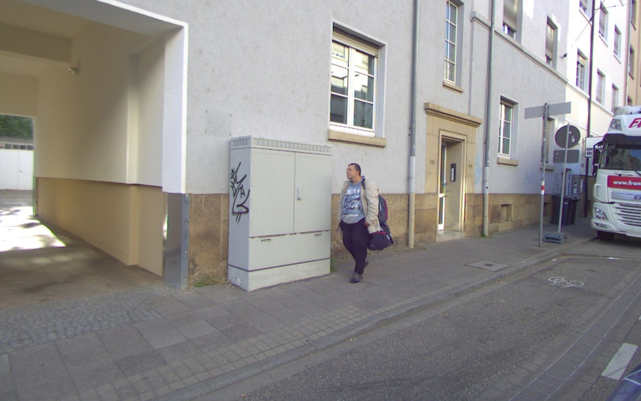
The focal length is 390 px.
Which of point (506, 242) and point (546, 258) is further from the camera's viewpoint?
point (506, 242)

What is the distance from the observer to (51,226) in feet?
31.4

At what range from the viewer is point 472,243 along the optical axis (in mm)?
8652

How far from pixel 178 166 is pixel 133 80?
6.48 ft

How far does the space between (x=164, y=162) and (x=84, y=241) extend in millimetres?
4025

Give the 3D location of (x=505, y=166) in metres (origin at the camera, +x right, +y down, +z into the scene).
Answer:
(5.41, -0.96, 11.19)

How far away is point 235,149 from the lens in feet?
16.4

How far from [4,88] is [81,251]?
8075 millimetres

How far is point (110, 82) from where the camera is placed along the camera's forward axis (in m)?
6.37

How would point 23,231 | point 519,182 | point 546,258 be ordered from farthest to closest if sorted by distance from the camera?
1. point 519,182
2. point 23,231
3. point 546,258

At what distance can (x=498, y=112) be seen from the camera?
10.8 meters

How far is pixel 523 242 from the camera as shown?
903cm

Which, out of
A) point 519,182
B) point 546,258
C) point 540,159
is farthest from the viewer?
point 540,159

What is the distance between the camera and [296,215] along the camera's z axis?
206 inches

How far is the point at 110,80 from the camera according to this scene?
20.9 feet

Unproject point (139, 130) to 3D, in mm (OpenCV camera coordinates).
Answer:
(-2691, -1008, 5765)

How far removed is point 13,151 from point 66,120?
19.6 metres

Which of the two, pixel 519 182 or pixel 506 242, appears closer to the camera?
pixel 506 242

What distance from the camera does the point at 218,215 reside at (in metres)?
5.00

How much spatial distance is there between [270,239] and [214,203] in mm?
839

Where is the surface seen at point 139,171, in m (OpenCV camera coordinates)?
(-2.68, -0.42, 5.76)

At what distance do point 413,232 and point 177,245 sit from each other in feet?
15.7

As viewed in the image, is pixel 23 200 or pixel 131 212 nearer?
pixel 131 212
